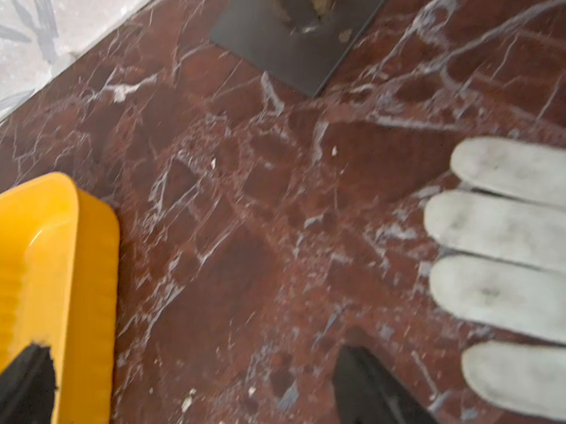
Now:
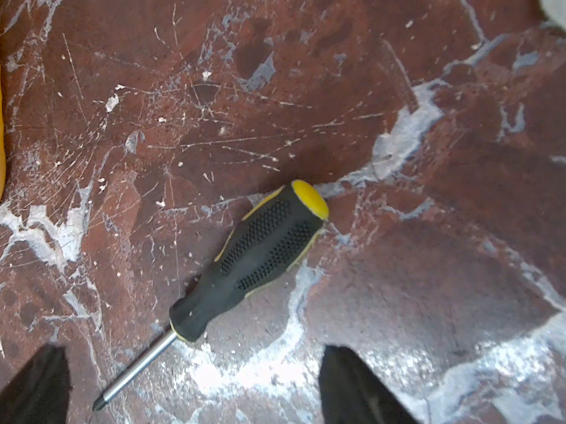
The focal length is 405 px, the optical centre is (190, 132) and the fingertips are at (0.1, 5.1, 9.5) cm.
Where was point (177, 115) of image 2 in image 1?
[232, 422]
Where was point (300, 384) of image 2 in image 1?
out of view
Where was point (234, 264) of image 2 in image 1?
out of view
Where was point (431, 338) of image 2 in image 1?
out of view
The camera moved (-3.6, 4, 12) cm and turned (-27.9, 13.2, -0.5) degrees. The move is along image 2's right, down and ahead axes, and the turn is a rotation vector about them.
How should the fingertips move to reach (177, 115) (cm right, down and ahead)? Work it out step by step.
In image 1: (232, 422)
Lens distortion: small, but non-square pixels can throw off triangulation
Estimated depth ~ 19.4 cm
Right of the camera = (x - centre x) * depth / focal length = (177 - 190) * 19.4 / 405 = -0.6 cm
Down from the camera = (y - centre y) * depth / focal length = (115 - 132) * 19.4 / 405 = -0.8 cm
Offset = (right, down, depth) - fingertips = (-0.6, -0.8, 19.4) - (0.1, 5.1, 9.5) = (-0.7, -5.9, 9.9) cm
Between the fingers? no
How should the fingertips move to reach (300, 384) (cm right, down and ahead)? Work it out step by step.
In image 1: out of view, so can't triangulate
Estimated depth ~ 17.5 cm
Right of the camera ~ 4.7 cm
Down from the camera ~ 10.2 cm
Offset = (right, down, depth) - fingertips = (4.7, 10.2, 17.5) - (0.1, 5.1, 9.5) = (4.6, 5.1, 8.0) cm
Between the fingers? no
